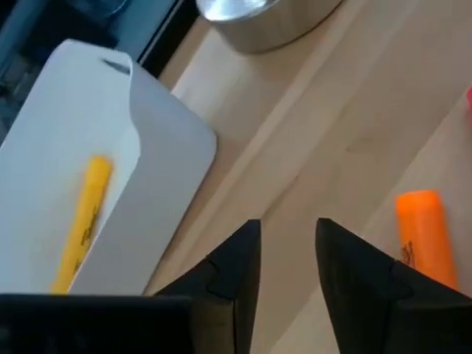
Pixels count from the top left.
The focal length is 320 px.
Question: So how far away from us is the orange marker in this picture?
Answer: Looks like 12.6 centimeters.

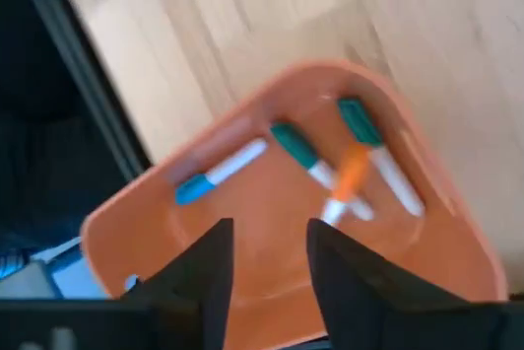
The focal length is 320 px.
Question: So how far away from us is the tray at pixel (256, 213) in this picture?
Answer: Looks like 24.5 centimeters.

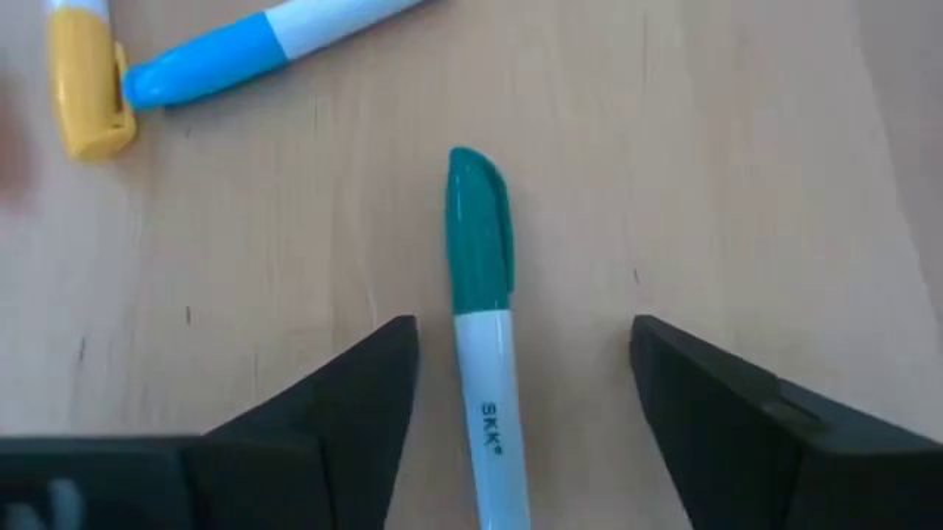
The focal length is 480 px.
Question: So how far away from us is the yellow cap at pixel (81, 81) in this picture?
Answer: Looks like 10.9 centimeters.

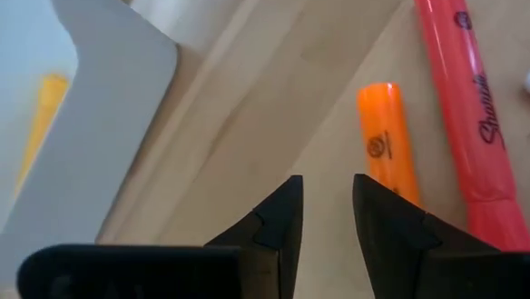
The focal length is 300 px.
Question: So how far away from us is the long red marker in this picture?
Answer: Looks like 10.6 centimeters.

